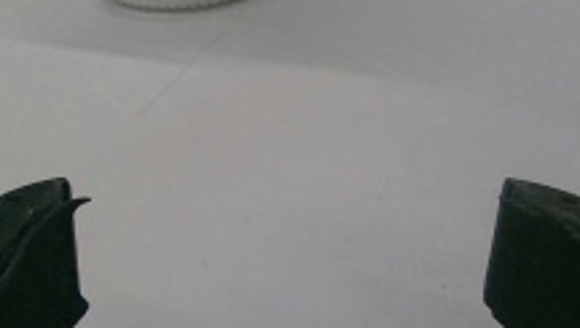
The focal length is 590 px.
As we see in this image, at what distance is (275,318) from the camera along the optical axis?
167 mm

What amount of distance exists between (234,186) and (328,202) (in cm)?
3.6

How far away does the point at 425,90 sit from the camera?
0.244 meters

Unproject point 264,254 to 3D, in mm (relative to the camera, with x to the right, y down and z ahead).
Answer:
(-9, 29, 186)

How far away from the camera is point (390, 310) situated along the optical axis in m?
0.166

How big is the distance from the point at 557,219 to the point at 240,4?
0.268 meters

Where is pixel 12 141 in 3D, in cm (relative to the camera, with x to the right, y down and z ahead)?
(-12.5, -1.0, 25.4)

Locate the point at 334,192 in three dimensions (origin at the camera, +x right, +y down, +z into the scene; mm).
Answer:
(15, 10, 204)

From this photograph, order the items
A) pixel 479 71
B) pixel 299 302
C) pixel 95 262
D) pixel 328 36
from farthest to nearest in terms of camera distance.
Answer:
pixel 328 36 → pixel 479 71 → pixel 95 262 → pixel 299 302

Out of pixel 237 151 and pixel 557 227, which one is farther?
pixel 237 151

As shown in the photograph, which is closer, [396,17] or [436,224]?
[436,224]

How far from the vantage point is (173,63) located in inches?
11.31

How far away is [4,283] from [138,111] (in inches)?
7.72

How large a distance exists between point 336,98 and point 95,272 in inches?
4.73

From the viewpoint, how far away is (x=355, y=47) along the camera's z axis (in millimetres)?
277

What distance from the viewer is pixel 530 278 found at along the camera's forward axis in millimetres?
91

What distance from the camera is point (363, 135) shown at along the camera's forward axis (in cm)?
22.6

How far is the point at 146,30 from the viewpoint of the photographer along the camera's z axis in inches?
12.46

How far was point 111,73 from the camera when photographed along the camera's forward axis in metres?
0.286

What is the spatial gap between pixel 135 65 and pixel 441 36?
146mm

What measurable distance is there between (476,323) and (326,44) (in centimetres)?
16.1

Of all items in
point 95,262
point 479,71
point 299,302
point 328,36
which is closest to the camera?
point 299,302

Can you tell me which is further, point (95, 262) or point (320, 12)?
point (320, 12)
